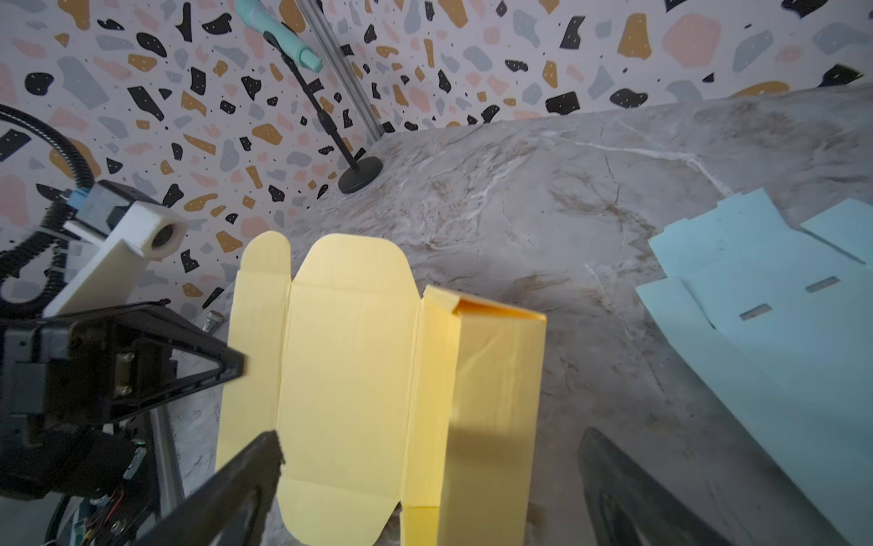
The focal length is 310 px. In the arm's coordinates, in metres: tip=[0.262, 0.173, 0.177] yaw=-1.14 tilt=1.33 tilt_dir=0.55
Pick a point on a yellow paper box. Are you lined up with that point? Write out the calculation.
Yellow paper box: pixel (392, 381)
Going straight down, the gripper lands at: (531, 540)
Error right in the picture ≈ -0.057 m
Error up in the picture ≈ 0.069 m
Picture right, in the arm's axes = (cos(yaw), sin(yaw)) = (cos(-1.14), sin(-1.14)) = (0.418, -0.909)
Picture up, in the arm's axes = (-sin(yaw), cos(yaw)) = (0.909, 0.418)
Move = error right × picture right + error up × picture up = -0.057 × (0.418, -0.909) + 0.069 × (0.909, 0.418) = (0.039, 0.081) m
Goal = tip + move = (0.262, 0.173) + (0.039, 0.081) = (0.301, 0.254) m
Length of the move = √(0.039² + 0.081²) = 0.090 m
Lined up (within 0.02 m)? 0.090 ≥ 0.02, so no
